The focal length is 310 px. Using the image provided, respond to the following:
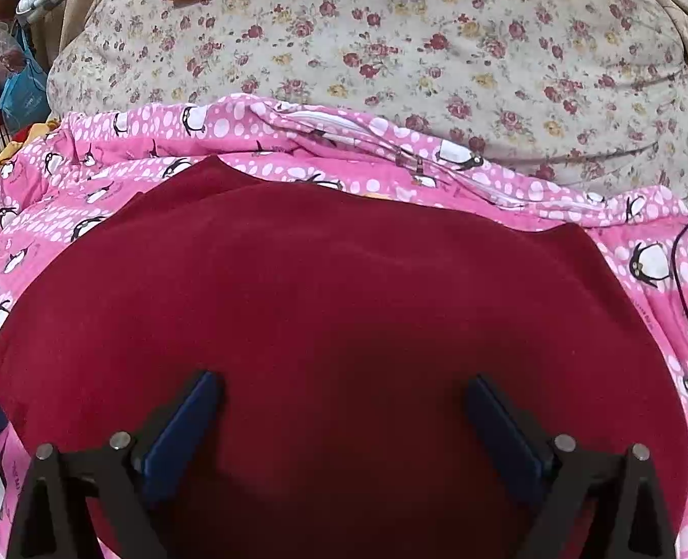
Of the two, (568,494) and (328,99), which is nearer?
(568,494)

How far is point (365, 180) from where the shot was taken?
29.9cm

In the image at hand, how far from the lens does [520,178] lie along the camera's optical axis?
287 millimetres

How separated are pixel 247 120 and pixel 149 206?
0.190m

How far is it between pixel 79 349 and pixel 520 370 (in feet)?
0.659

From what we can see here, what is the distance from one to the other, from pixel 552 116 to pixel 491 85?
3.27 inches

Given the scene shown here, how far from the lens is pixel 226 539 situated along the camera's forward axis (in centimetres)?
6.8

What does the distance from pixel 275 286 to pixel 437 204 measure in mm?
198

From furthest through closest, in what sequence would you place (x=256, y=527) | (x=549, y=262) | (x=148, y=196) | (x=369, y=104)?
(x=369, y=104) > (x=148, y=196) > (x=549, y=262) > (x=256, y=527)

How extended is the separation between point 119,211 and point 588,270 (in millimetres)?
325

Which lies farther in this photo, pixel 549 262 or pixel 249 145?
pixel 249 145

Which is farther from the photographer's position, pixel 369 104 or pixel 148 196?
pixel 369 104

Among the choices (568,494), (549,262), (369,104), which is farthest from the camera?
(369,104)

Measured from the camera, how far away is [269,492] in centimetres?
8.2

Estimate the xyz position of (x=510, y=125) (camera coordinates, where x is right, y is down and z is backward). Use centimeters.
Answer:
(18.6, -17.4, -28.3)

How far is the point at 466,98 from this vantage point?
29.1 cm

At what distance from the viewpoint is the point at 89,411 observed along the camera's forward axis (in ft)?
0.292

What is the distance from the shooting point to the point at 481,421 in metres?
0.095

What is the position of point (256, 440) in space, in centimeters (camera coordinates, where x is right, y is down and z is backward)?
(-3.0, 5.5, -9.5)

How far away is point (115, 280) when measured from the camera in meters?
0.135

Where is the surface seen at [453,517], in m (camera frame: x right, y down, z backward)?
(0.037, 0.078, -0.076)

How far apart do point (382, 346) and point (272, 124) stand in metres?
0.305

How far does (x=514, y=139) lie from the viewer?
0.916 ft
